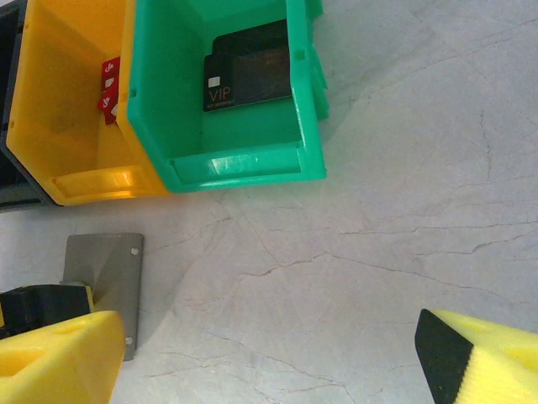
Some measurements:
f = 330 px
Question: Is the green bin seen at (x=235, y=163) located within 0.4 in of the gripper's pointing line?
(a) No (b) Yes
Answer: a

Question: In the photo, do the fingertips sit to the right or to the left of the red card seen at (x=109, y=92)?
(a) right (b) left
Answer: a

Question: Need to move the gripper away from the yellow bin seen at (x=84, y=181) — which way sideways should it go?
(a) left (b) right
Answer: b

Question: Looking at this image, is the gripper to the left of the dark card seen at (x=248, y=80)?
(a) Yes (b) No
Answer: b

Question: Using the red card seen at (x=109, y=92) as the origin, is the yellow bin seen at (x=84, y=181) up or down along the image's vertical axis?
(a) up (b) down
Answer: b

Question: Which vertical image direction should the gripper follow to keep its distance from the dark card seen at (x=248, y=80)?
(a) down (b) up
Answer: a

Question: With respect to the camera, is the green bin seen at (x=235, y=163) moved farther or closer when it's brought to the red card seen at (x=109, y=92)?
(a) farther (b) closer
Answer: a

